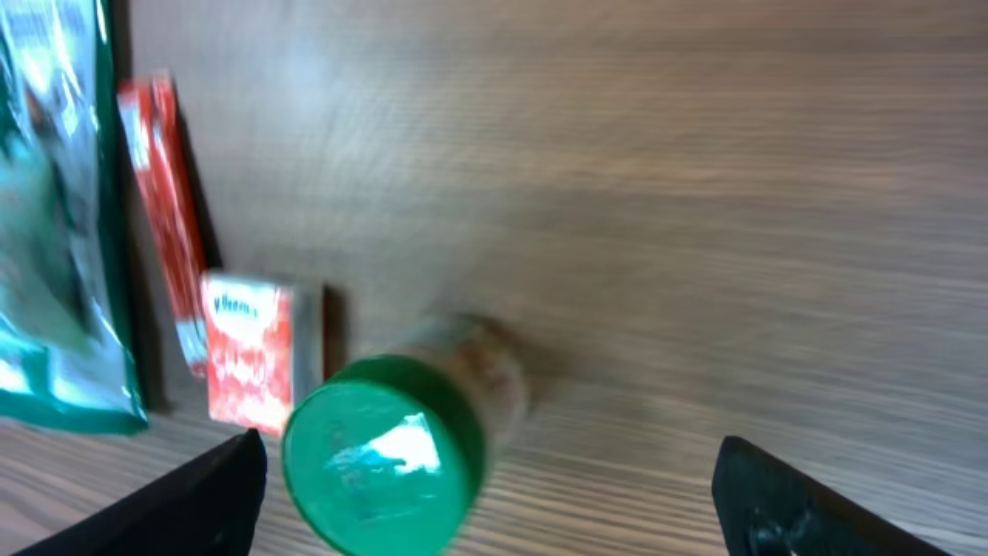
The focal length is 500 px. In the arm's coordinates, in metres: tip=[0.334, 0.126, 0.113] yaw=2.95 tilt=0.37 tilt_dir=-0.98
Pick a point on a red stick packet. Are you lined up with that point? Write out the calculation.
Red stick packet: pixel (145, 94)
Where the gripper would land: (567, 311)
Offset right in the image ≈ -0.216 m
Offset up in the image ≈ 0.099 m
Image right, in the arm's axes = (cos(yaw), sin(yaw)) = (cos(2.95), sin(2.95)) = (-0.982, 0.190)
Image up, in the arm's axes = (-sin(yaw), cos(yaw)) = (-0.190, -0.982)
Move = offset right × image right + offset up × image up = -0.216 × (-0.982, 0.190) + 0.099 × (-0.190, -0.982) = (0.193, -0.138) m
Goal = tip + move = (0.334, 0.126) + (0.193, -0.138) = (0.527, -0.012) m
Length of the move = √(0.193² + (-0.138)²) = 0.237 m
Lined up (within 0.02 m)? 0.237 ≥ 0.02, so no
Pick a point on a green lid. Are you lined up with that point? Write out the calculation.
Green lid: pixel (382, 447)
Where the gripper would land: (567, 311)
Offset right in the image ≈ -0.046 m
Offset up in the image ≈ -0.026 m
Image right, in the arm's axes = (cos(yaw), sin(yaw)) = (cos(2.95), sin(2.95)) = (-0.982, 0.190)
Image up, in the arm's axes = (-sin(yaw), cos(yaw)) = (-0.190, -0.982)
Move = offset right × image right + offset up × image up = -0.046 × (-0.982, 0.190) + (-0.026) × (-0.190, -0.982) = (0.050, 0.017) m
Goal = tip + move = (0.334, 0.126) + (0.050, 0.017) = (0.384, 0.143) m
Length of the move = √(0.050² + 0.017²) = 0.053 m
Lined up (within 0.02 m)? 0.053 ≥ 0.02, so no
